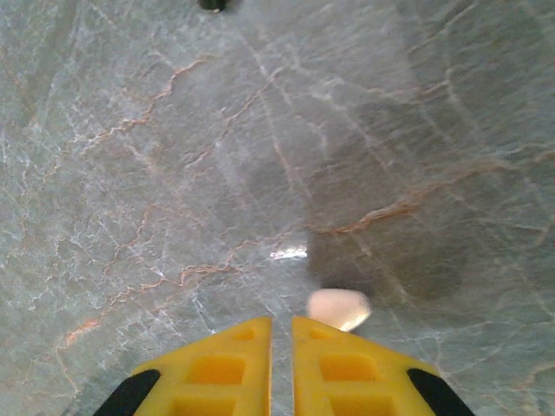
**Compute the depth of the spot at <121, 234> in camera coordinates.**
13.1 cm

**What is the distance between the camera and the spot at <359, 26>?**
6.6 cm

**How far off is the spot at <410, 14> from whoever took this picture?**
6.2 cm

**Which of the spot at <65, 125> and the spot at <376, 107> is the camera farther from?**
the spot at <65, 125>

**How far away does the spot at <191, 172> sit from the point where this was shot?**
10.2 cm

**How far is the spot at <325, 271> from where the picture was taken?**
9.7 cm

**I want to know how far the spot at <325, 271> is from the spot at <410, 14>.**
6.6 cm

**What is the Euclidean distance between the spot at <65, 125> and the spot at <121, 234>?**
4.4 cm

